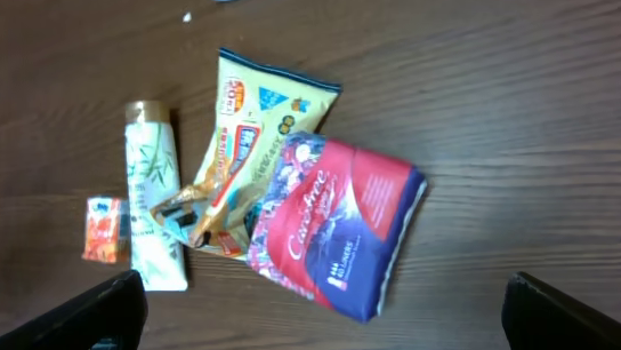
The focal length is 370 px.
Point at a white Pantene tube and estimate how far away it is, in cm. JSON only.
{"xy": [154, 183], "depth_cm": 41.0}
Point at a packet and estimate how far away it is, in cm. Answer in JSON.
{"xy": [341, 198], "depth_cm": 30.2}
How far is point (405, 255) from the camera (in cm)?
33.4
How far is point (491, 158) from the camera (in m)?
0.32
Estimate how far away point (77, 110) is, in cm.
51.9
